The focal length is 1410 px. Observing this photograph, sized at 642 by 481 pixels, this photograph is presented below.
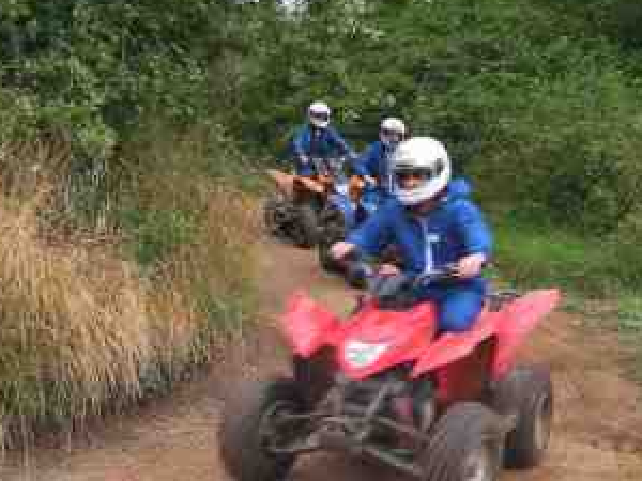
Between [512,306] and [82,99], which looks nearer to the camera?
[512,306]

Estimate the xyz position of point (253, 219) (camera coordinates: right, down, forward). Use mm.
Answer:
(-508, -161, 10665)

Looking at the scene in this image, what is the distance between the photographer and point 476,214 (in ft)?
23.0

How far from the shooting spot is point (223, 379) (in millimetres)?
9074

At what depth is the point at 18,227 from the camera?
767cm

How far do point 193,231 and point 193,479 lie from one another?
96.2 inches

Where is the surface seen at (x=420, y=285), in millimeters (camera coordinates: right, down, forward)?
(490, 221, 6929)

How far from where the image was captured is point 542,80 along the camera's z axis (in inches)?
801

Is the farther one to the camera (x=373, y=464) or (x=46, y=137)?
(x=46, y=137)

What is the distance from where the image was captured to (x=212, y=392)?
885cm

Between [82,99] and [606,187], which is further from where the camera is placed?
[606,187]

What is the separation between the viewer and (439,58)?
21.4 m

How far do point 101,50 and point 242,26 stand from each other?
1.35m

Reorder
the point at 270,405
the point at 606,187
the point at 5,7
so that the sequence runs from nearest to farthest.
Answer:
the point at 270,405 → the point at 5,7 → the point at 606,187

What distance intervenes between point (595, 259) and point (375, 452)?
911 cm

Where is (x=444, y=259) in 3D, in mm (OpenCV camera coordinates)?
(623, 98, 7127)

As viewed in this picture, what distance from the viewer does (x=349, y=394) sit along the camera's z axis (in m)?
6.57

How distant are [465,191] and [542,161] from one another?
11.2 meters

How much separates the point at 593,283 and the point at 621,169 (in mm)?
2746

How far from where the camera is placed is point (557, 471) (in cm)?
741

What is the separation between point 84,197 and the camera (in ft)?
28.8

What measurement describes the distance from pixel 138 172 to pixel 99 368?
6.40 ft

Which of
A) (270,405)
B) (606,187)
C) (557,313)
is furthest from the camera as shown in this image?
(606,187)
